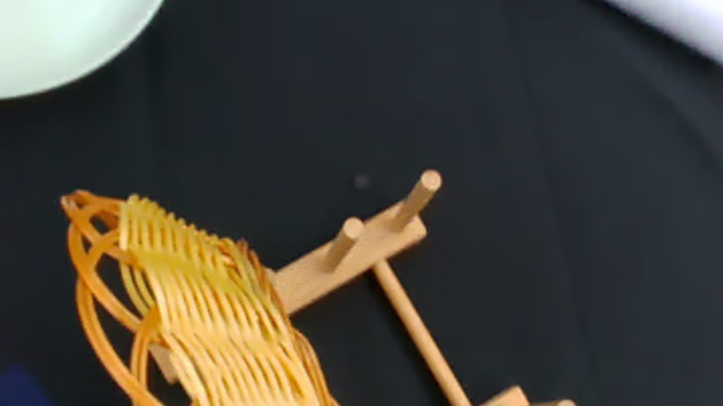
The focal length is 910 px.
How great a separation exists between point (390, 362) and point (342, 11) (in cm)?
20.1

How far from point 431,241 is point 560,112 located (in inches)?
4.33

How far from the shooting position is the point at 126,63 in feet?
1.647

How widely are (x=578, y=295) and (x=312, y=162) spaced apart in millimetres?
166

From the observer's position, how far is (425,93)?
52.1cm

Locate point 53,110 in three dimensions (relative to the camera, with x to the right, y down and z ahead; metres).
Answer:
(-0.163, -0.049, 0.491)

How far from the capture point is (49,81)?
0.472 meters

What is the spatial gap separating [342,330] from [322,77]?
0.142 meters

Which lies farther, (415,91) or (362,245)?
(415,91)

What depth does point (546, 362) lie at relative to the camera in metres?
0.494

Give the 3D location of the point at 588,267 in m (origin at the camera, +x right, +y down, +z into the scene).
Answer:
(0.128, 0.036, 0.510)

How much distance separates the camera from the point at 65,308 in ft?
1.536

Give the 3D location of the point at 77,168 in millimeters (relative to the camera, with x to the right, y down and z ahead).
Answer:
(-149, -18, 486)

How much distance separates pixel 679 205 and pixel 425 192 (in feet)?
0.633

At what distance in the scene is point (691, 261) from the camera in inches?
20.41

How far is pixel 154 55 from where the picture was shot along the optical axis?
0.505 m

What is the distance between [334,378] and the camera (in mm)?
477

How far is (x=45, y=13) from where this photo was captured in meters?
0.495

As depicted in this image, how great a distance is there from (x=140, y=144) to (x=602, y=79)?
0.875 feet

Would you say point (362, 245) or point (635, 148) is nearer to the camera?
point (362, 245)
